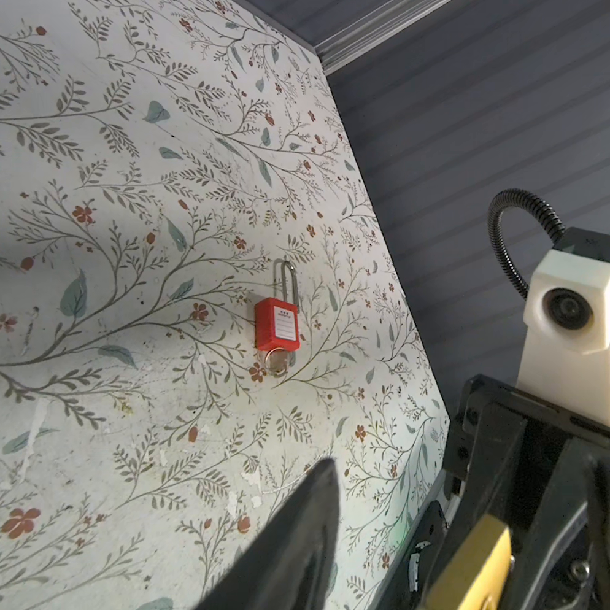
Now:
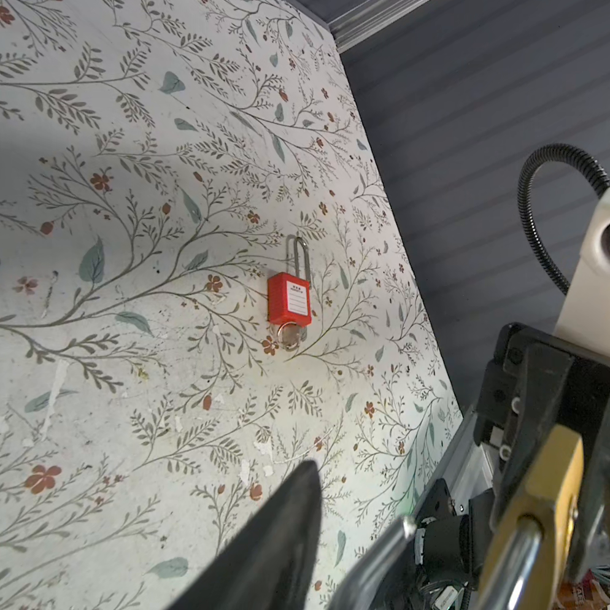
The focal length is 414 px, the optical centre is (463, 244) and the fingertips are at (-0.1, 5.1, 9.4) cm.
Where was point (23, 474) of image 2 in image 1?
[0, 518]
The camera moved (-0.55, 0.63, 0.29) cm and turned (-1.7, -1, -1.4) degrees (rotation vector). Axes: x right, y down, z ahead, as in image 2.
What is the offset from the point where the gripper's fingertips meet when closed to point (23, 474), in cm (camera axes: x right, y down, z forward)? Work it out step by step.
In image 1: (0, 518)
Lens distortion: small, but non-square pixels can throw off triangulation
Depth by eye ~ 21.7 cm
Right of the camera ~ -23.2 cm
Down from the camera ~ 11.3 cm
Offset = (right, down, depth) - fingertips = (-23.2, 11.3, 21.7) - (-0.1, 5.1, 9.4) = (-23.1, 6.2, 12.3) cm
Between the fingers? no
